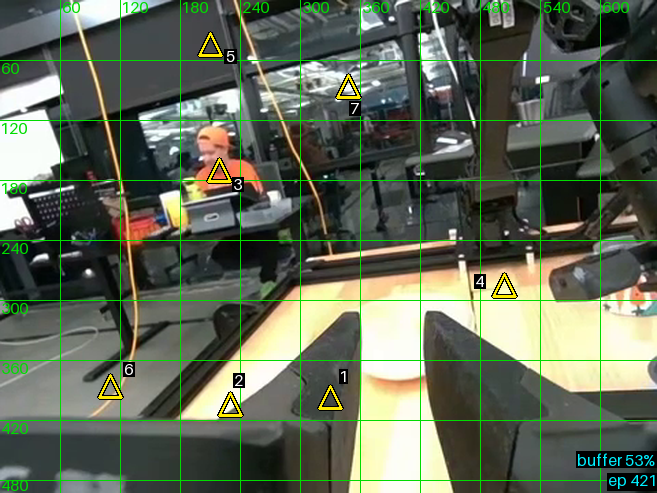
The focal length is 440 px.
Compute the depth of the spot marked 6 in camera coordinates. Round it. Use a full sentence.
The spot marked 6 has a depth from the camera of 2.6 metres.
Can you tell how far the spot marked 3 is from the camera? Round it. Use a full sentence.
In camera coordinates, the spot marked 3 has a depth of 2.5 metres.
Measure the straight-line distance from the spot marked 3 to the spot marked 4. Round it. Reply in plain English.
Straight-line distance, the spot marked 3 to the spot marked 4: 2.1 metres.
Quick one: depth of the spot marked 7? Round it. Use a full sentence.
The spot marked 7 has a depth from the camera of 3.5 metres.
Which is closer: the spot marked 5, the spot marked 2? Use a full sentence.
Of the two, the spot marked 5 and the spot marked 2, the one nearest the camera is the spot marked 2.
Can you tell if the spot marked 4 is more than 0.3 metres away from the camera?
yes
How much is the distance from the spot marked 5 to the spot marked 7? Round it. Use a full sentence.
Measured point to point, the spot marked 5 and the spot marked 7 are 1.1 metres apart.
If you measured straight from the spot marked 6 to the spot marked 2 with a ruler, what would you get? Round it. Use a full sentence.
The direct distance between the spot marked 6 and the spot marked 2 works out to 2.5 metres.
